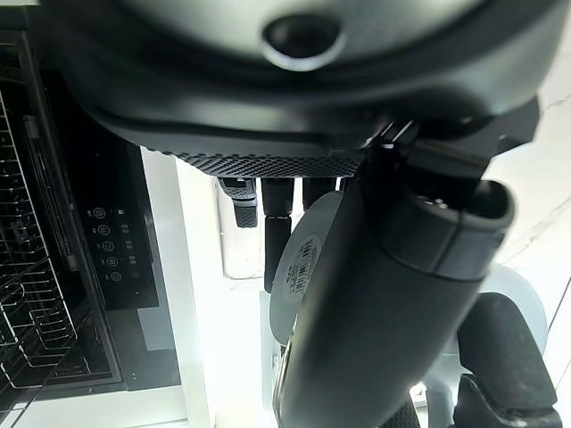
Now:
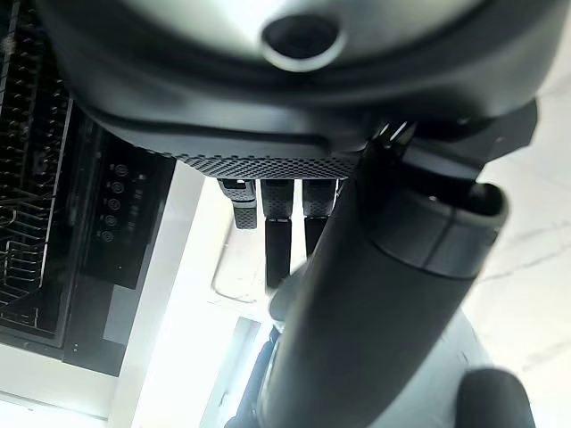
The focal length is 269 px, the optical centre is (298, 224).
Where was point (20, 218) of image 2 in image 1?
[28, 287]
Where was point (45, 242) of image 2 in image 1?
[62, 299]
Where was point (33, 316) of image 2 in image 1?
[83, 364]
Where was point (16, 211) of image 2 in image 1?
[22, 283]
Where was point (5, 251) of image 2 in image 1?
[32, 321]
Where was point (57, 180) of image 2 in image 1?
[44, 243]
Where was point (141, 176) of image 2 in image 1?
[120, 211]
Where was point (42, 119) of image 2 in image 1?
[1, 191]
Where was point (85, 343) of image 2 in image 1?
[139, 367]
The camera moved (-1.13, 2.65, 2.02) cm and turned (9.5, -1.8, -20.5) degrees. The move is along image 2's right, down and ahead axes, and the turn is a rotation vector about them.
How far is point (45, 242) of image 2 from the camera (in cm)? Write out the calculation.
Same point in image 1: (62, 299)
Lens distortion: small
Corrected for the turn = (62, 299) rotated by (-9.5, 1.8, 20.5) degrees = (50, 257)
Disparity in y = 257 - 242 = 15 px
Pixels from centre = 257 - 224 = 33 px
Depth = (focal length * move down - pixels from centre * move ahead) / disparity = (269 * 2.65 - 33 * 2.02) / 15 = (712.85 - 66.66) / 15 = 646.19 / 15 = 43.1 cm
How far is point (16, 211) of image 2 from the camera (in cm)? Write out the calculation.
Same point in image 1: (22, 283)
Lens distortion: small
Corrected for the turn = (22, 283) rotated by (-9.5, 1.8, 20.5) degrees = (23, 228)
Disparity in y = 228 - 211 = 17 px
Pixels from centre = 228 - 224 = 4 px
Depth = (focal length * move down - pixels from centre * move ahead) / disparity = (269 * 2.65 - 4 * 2.02) / 17 = (712.85 - 8.08) / 17 = 704.77 / 17 = 41.5 cm
